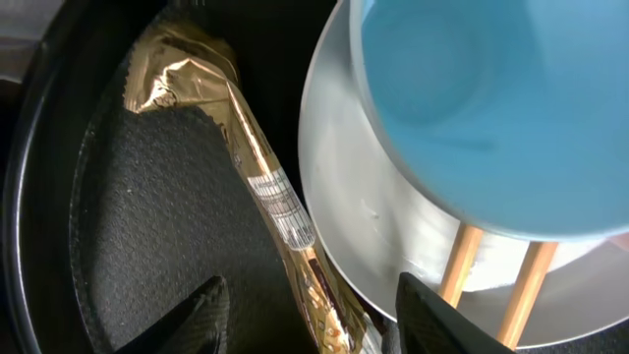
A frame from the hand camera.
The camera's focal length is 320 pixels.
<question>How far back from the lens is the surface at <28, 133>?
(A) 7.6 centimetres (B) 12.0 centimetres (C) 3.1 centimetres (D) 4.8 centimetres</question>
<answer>B</answer>
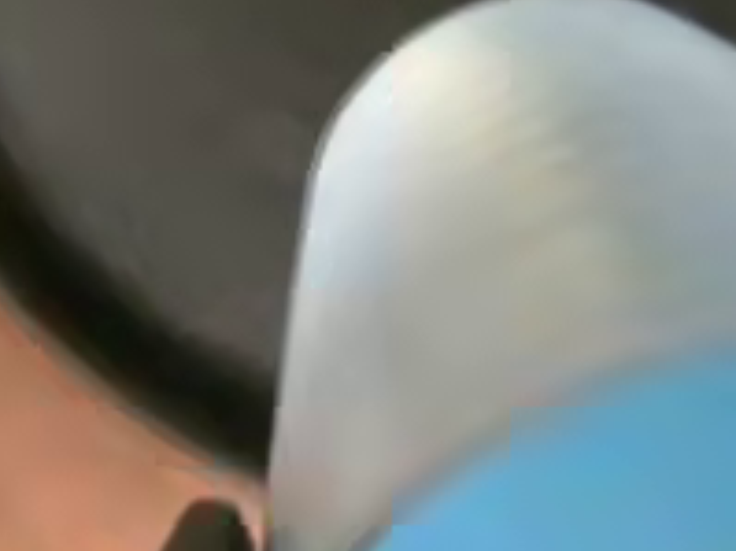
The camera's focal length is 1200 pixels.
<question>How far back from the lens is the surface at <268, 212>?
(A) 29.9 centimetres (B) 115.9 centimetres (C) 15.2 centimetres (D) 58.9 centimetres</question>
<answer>A</answer>
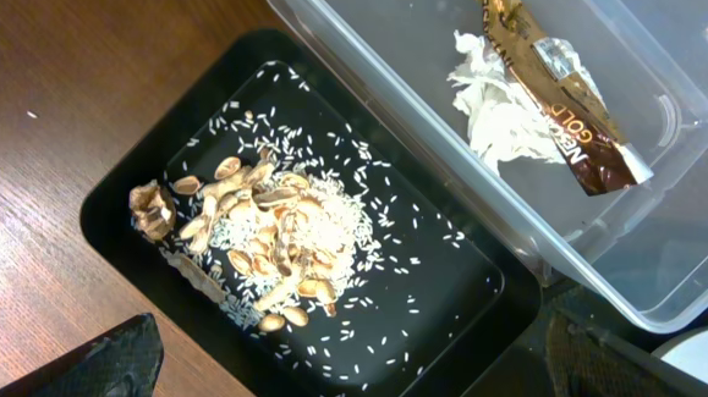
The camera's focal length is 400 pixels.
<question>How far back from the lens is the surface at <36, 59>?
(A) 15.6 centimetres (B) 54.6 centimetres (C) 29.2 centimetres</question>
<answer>C</answer>
